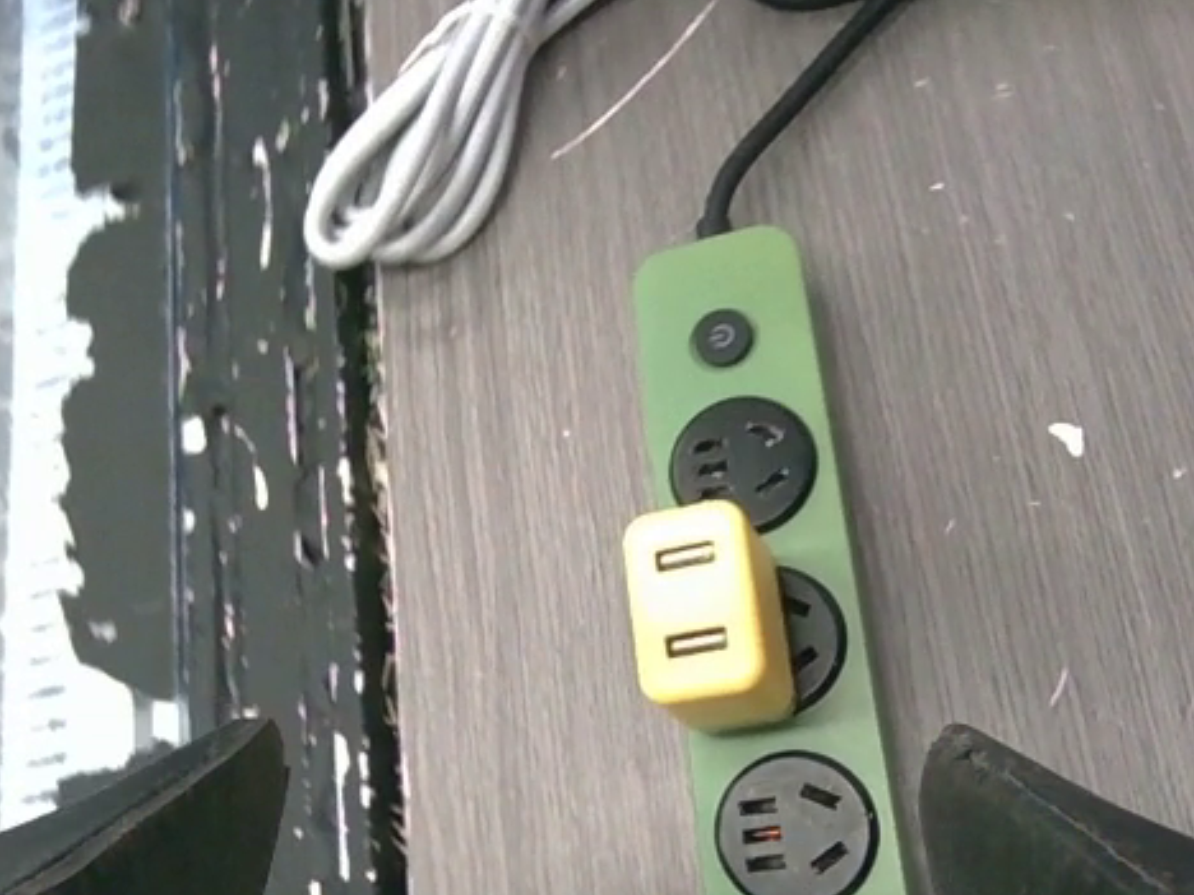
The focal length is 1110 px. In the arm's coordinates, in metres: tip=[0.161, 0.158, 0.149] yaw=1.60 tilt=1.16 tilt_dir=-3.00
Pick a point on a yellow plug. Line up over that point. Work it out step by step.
Yellow plug: at (705, 615)
Going straight down, the gripper lands at: (715, 818)
Error right in the picture ≈ 0.006 m
Error up in the picture ≈ 0.035 m
Picture right, in the arm's axes = (cos(yaw), sin(yaw)) = (cos(1.60), sin(1.60)) = (-0.029, 1.000)
Picture up, in the arm's axes = (-sin(yaw), cos(yaw)) = (-1.000, -0.029)
Move = error right × picture right + error up × picture up = 0.006 × (-0.029, 1.000) + 0.035 × (-1.000, -0.029) = (-0.035, 0.005) m
Goal = tip + move = (0.161, 0.158) + (-0.035, 0.005) = (0.126, 0.163) m
Length of the move = √((-0.035)² + 0.005²) = 0.035 m
Lined up before the move (within 0.02 m)? 0.035 ≥ 0.02, so no
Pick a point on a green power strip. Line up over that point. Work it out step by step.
Green power strip: at (720, 289)
Going straight down, the gripper lands at: (715, 818)
Error right in the picture ≈ 0.005 m
Error up in the picture ≈ 0.135 m
Picture right, in the arm's axes = (cos(yaw), sin(yaw)) = (cos(1.60), sin(1.60)) = (-0.029, 1.000)
Picture up, in the arm's axes = (-sin(yaw), cos(yaw)) = (-1.000, -0.029)
Move = error right × picture right + error up × picture up = 0.005 × (-0.029, 1.000) + 0.135 × (-1.000, -0.029) = (-0.135, 0.001) m
Goal = tip + move = (0.161, 0.158) + (-0.135, 0.001) = (0.026, 0.159) m
Length of the move = √((-0.135)² + 0.001²) = 0.135 m
Lined up before the move (within 0.02 m)? 0.135 ≥ 0.02, so no
